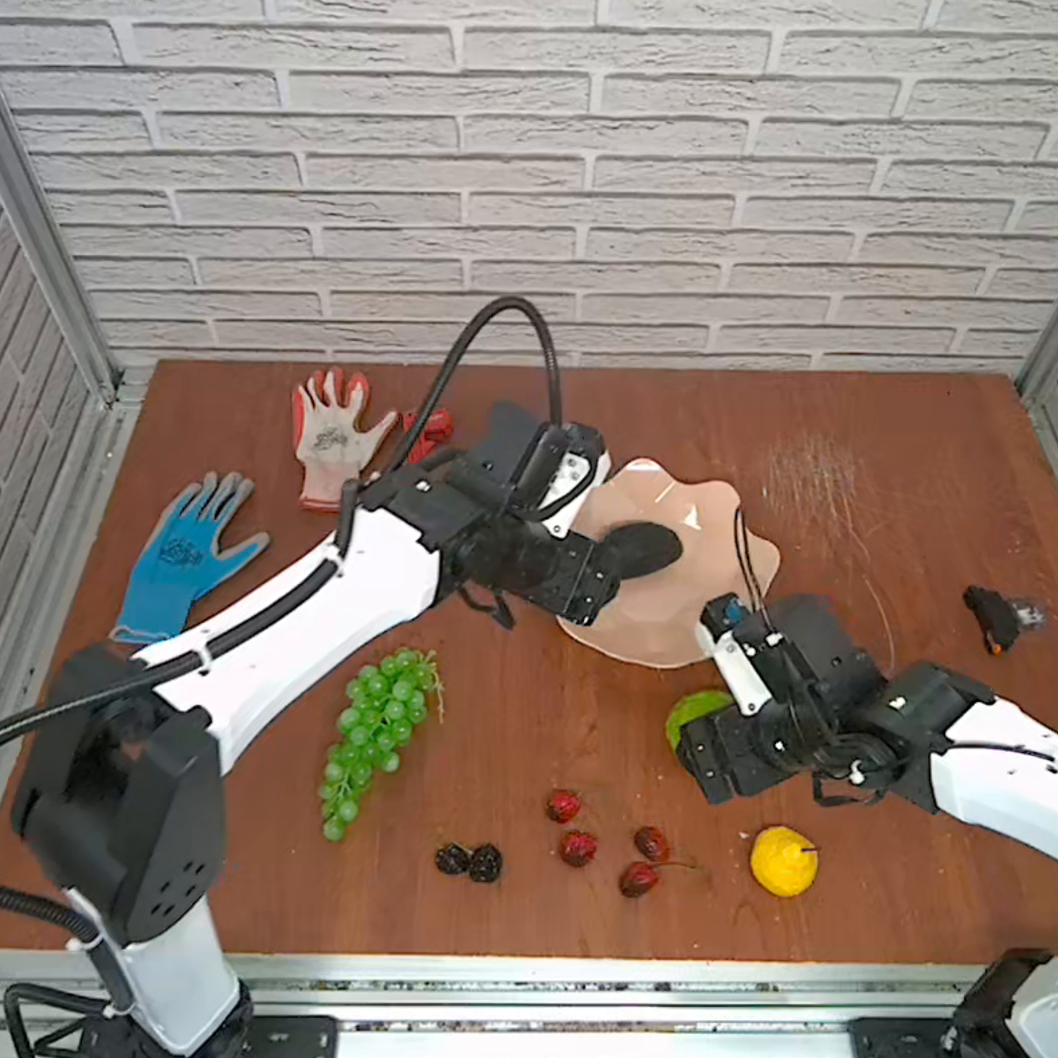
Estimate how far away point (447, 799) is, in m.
0.896
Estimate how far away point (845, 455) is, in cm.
118.0
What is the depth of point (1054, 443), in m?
1.259
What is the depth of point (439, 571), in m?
0.601
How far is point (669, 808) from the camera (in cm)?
89.4
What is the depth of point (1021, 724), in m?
0.578
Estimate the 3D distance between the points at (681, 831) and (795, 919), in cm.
11.7
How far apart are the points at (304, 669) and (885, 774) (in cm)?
35.4
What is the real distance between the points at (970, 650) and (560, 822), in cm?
47.7
